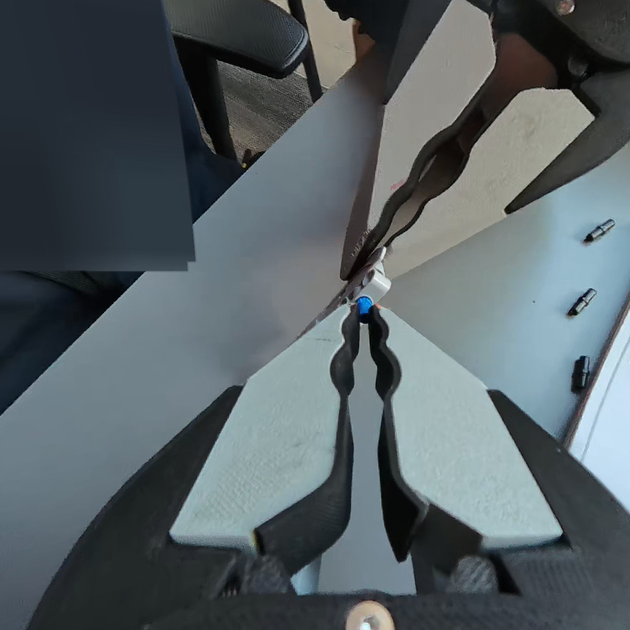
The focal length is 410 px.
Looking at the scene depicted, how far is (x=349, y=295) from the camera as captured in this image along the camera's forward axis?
0.510 ft

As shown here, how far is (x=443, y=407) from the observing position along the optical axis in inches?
3.38

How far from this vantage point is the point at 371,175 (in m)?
0.16

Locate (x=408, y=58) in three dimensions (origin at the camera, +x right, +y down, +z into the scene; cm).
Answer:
(3.5, -8.9, 14.8)

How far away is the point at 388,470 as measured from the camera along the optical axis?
2.99 inches

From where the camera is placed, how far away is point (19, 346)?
27.2 centimetres

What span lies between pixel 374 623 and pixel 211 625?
0.02 metres

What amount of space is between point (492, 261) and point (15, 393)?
29.8cm

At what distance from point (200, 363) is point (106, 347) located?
2.21 inches

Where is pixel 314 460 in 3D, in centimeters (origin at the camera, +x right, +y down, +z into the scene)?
(0.1, 2.8, 7.5)

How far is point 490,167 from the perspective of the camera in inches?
5.62

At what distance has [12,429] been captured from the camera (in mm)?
231

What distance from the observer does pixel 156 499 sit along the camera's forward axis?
7.1 centimetres

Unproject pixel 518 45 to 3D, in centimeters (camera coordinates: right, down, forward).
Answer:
(7.9, -10.1, 15.5)

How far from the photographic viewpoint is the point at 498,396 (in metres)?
0.09
